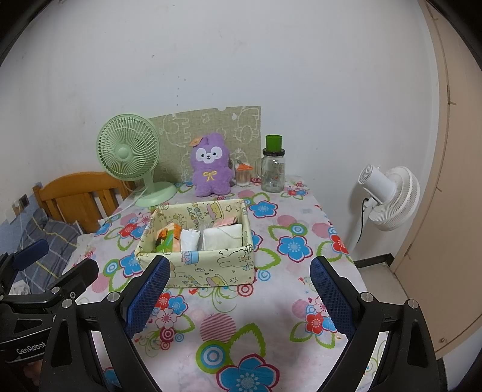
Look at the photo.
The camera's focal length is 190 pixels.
[request] To carry something from the white floor fan over to the purple plush, which direction in the camera image does the arm travel, right or left?
[reply] left
[request] Which side of the purple plush, left or right from the camera's view, is farther from the white floor fan for a hand to reach in?
[reply] left
